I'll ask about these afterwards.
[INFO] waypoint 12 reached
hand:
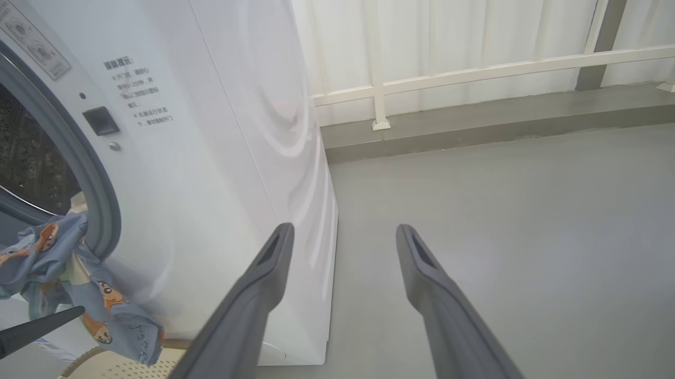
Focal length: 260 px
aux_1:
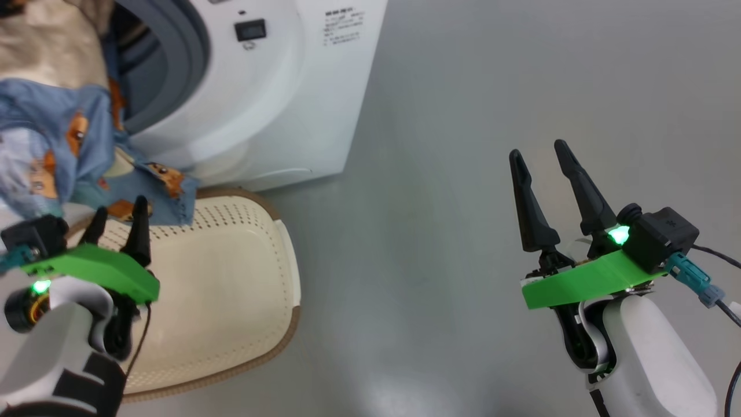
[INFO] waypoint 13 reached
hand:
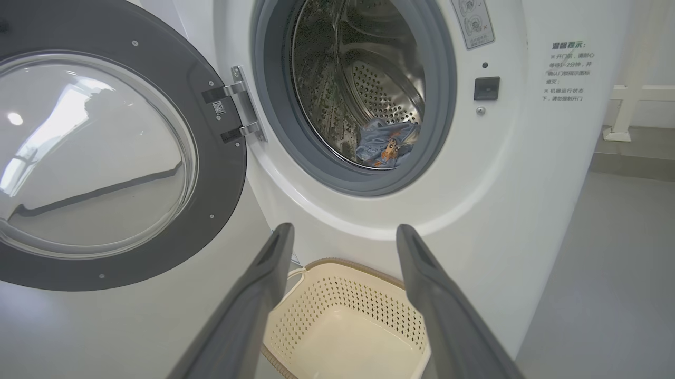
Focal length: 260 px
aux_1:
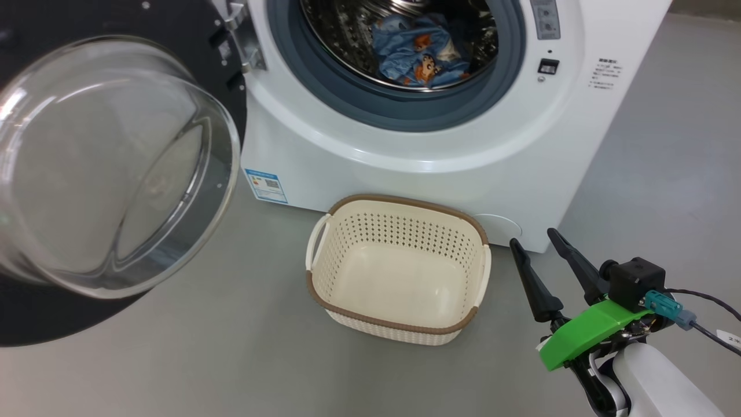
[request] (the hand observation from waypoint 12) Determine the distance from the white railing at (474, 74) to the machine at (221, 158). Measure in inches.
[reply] about 43.6 inches
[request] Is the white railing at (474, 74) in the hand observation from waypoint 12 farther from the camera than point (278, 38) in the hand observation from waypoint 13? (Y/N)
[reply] Y
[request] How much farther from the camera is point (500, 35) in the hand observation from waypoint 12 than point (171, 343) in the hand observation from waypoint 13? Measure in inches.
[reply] 11.7 inches
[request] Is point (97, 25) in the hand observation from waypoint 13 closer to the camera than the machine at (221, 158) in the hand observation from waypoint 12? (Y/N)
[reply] N
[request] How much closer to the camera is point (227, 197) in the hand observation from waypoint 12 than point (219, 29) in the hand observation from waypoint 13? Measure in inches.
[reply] 7.4 inches
